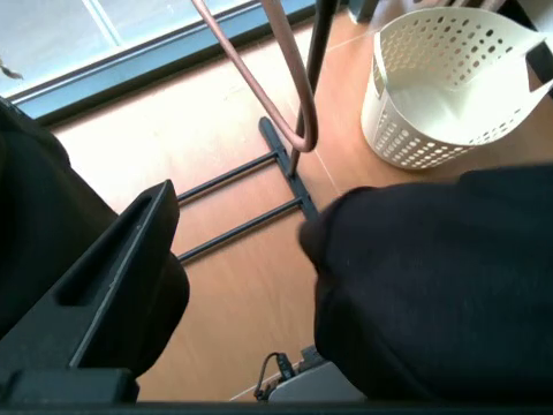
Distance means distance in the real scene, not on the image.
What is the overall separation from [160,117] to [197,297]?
0.54 metres

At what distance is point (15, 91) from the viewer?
1.04m

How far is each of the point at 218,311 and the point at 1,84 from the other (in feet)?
2.72

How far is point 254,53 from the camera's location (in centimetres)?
118.3

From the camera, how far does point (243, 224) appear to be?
1.04 m

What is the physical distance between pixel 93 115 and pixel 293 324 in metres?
0.83

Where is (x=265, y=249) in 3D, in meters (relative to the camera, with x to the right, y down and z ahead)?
(-0.029, 0.118, 1.045)

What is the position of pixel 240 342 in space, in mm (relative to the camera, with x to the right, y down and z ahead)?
(-95, 358, 990)

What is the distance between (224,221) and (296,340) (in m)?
0.38

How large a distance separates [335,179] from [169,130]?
50.6cm

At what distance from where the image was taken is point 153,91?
114.5cm

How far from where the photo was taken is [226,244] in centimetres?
104.3

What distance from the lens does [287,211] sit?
1071mm

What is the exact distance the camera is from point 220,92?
1152mm

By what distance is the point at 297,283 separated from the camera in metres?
1.03

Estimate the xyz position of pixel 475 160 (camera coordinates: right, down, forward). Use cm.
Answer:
(62.6, -14.6, 115.4)

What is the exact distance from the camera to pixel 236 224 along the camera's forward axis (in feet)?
3.45

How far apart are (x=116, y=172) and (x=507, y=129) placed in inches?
43.11
